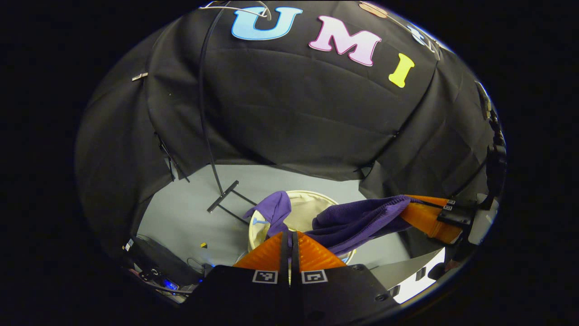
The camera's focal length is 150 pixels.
**Camera distance of point x=252, y=58? A rough figure will do.**
18 in

**Camera distance of point x=219, y=81? A rough figure will do.**
21 in

**Camera distance of point x=188, y=113? A rough figure will do.**
26 in

**Camera distance of point x=409, y=145? A rough figure will do.**
34 in

**Camera distance of point x=338, y=239? A rough figure will do.**
5 in

